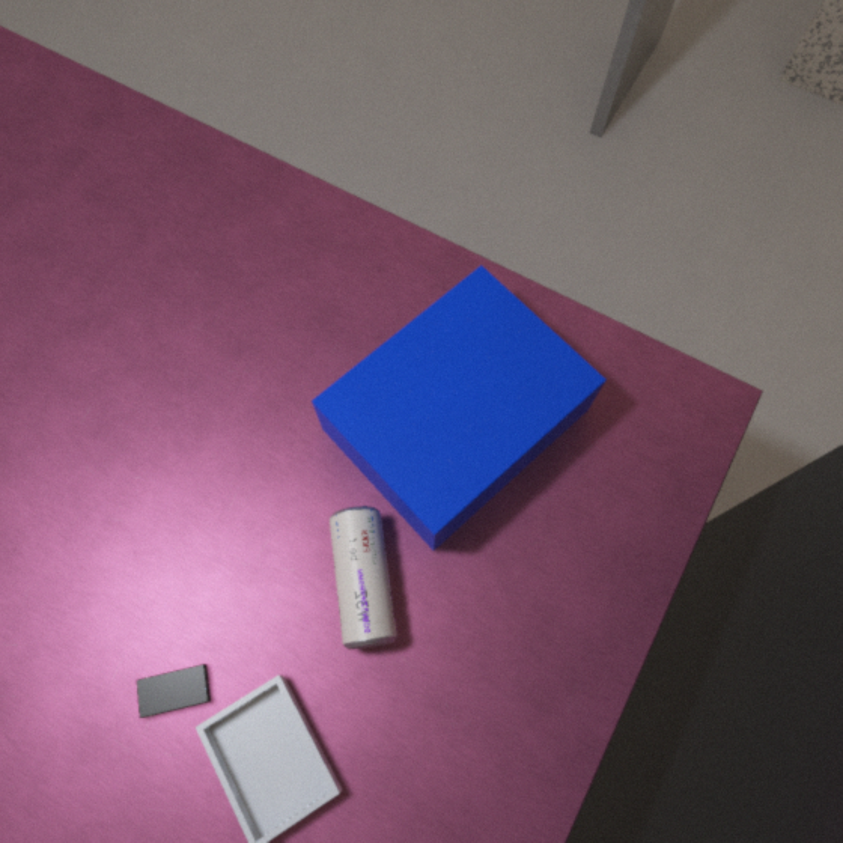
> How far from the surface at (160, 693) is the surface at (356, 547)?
Roughly 237 mm
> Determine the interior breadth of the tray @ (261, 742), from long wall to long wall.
Roughly 78 mm
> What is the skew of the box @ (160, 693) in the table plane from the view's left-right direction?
Roughly 13°
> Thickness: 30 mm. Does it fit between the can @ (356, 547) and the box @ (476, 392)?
No
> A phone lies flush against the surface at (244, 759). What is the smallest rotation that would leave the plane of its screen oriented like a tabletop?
Roughly 0°
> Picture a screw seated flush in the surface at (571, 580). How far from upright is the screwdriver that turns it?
Roughly 0°
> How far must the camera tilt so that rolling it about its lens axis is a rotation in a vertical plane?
Roughly 69°
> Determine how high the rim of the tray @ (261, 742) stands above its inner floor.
Roughly 18 mm
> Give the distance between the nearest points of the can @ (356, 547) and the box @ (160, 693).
Roughly 140 mm
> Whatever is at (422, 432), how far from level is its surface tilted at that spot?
Roughly 0°
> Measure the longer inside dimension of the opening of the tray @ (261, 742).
Roughly 109 mm
